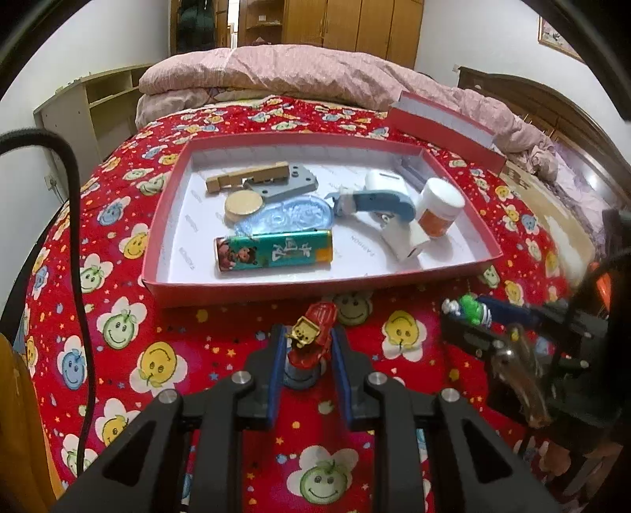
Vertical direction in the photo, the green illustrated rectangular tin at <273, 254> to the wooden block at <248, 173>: up.
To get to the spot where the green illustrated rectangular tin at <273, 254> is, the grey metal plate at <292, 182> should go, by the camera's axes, 0 inches left, 3 inches down and 2 inches back.
